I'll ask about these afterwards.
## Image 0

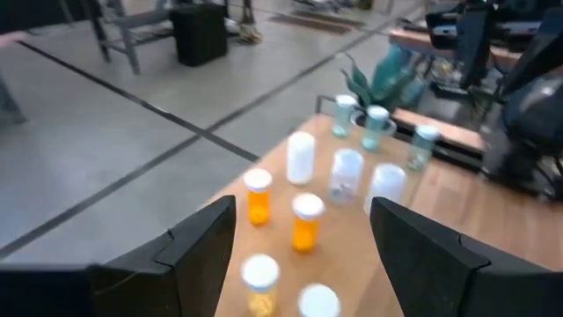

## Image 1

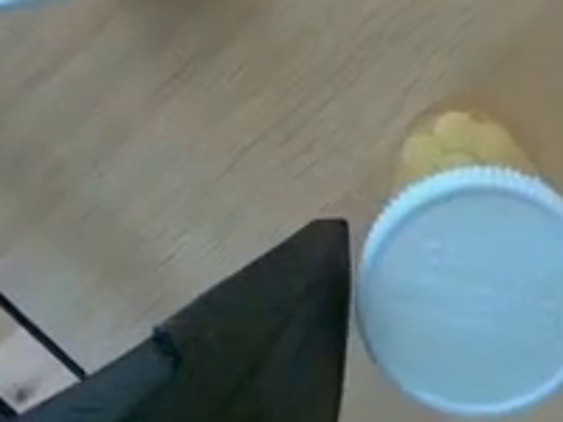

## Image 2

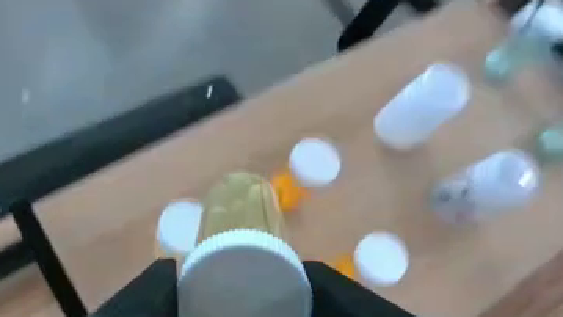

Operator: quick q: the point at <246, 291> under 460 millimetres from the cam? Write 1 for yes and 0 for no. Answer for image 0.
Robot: 1
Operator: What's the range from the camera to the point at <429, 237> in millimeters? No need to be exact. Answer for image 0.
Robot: It's roughly 74 millimetres from the lens.
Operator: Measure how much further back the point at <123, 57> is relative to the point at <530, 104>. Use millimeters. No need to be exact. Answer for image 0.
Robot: Estimated 2918 millimetres.
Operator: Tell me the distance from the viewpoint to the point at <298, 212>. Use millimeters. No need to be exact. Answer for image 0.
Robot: Looks like 254 millimetres.
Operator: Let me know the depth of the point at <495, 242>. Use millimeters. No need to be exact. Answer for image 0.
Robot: Somewhere near 481 millimetres.
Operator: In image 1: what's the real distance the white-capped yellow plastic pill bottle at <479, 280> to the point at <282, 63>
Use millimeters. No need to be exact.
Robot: The distance is about 72 millimetres.
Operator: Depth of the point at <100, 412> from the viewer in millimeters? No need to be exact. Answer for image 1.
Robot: I'd say 66 millimetres.
